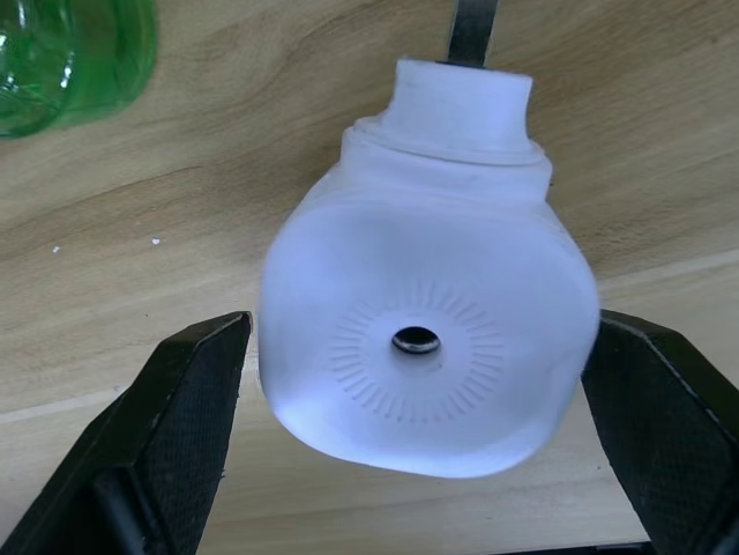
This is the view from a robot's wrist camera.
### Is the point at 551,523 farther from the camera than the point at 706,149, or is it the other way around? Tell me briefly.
The point at 551,523, I'd say.

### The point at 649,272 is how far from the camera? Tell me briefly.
Approximately 10.7 cm.

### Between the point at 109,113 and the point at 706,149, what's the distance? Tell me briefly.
Estimated: 12.9 cm.

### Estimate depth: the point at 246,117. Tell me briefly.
Depth: 10.2 cm.

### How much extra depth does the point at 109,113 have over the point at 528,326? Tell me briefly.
2.2 cm farther.

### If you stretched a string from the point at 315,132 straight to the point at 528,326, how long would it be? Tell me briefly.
Approximately 6.2 cm.

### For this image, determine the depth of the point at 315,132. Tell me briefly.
About 10.1 cm from the camera.

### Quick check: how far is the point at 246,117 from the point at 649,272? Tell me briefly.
About 10.2 cm, straight-line.

